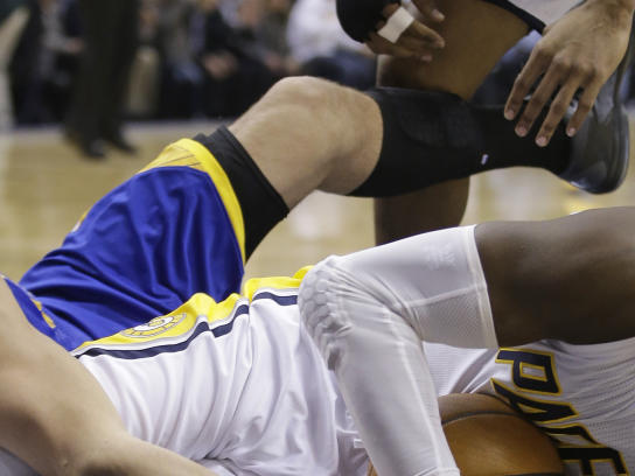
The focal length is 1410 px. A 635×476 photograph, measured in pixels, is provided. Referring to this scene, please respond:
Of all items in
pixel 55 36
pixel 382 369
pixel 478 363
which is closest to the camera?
pixel 382 369

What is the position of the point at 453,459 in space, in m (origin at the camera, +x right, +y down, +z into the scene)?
(0.21, 0.35, 2.21)

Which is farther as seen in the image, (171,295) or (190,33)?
(190,33)

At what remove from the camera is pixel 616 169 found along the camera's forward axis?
366cm

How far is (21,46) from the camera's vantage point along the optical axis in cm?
1303

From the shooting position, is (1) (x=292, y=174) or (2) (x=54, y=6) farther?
(2) (x=54, y=6)

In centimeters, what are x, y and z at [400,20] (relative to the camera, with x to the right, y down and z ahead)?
(20, -52, 336)

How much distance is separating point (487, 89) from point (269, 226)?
6037 mm

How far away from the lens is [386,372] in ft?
7.15

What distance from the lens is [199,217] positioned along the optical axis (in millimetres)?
3144

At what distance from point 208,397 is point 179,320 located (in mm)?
264

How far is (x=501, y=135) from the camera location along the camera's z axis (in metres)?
3.43

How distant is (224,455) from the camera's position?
259 centimetres

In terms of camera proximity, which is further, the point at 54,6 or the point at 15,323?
the point at 54,6

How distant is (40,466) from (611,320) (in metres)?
0.97

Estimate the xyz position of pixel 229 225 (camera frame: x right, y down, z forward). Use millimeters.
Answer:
(-197, -27, 3169)

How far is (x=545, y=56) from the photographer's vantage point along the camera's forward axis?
9.39 feet

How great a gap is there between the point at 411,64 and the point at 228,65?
11.4 metres

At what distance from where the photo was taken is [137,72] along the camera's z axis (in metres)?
14.2

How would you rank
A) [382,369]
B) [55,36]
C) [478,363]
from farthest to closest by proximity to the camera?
[55,36] > [478,363] > [382,369]

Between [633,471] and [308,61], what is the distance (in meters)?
11.7

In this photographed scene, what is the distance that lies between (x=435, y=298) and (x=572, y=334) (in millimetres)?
218

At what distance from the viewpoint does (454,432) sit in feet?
7.68
